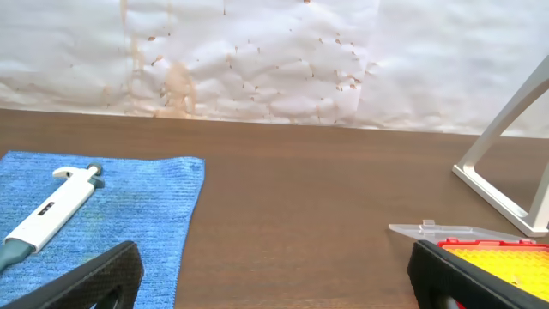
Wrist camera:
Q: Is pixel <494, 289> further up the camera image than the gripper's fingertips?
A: no
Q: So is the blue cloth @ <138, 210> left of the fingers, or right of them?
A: left
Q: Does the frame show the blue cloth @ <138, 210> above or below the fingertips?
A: above
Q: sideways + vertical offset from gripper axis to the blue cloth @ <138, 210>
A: left by 17.4 cm / down by 13.9 cm
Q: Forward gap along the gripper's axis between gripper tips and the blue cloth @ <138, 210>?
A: around 19.4 cm
